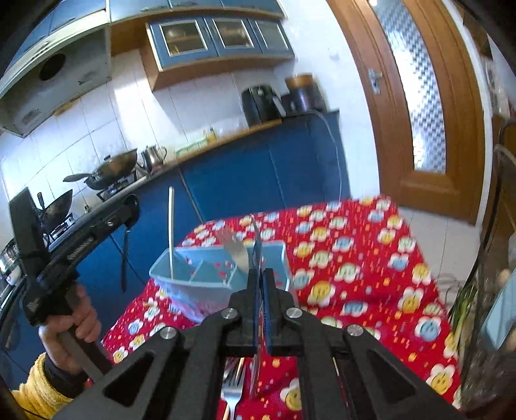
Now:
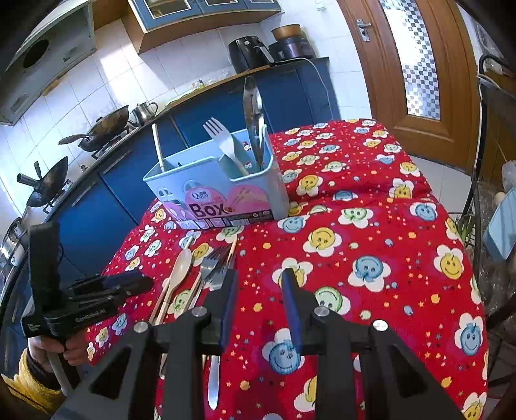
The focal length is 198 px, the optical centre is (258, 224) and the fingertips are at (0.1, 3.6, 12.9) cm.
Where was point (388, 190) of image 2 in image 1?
[397, 301]
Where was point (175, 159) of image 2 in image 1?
[185, 253]
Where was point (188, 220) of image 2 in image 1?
[197, 317]
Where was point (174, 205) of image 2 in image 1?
[182, 303]
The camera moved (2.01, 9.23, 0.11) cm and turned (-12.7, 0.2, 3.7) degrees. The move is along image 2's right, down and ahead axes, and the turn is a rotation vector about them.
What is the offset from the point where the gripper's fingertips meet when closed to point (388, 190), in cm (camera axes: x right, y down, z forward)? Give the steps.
In image 1: (397, 301)
Lens distortion: too large to triangulate
Estimated depth ≈ 22.7 cm
Right of the camera ≈ 17.8 cm
Down from the camera ≈ -4.7 cm
Offset = (right, down, depth) - fingertips = (17.8, -4.7, 22.7) - (0.1, 3.6, 12.9) = (17.7, -8.3, 9.8) cm
Between the fingers? no
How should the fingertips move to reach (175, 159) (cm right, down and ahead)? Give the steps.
In image 1: (185, 253)
Lens distortion: too large to triangulate
Estimated depth ≈ 28.5 cm
Right of the camera ≈ -13.2 cm
Down from the camera ≈ -10.4 cm
Offset = (right, down, depth) - fingertips = (-13.2, -10.4, 28.5) - (0.1, 3.6, 12.9) = (-13.3, -14.0, 15.6) cm
Between the fingers? no
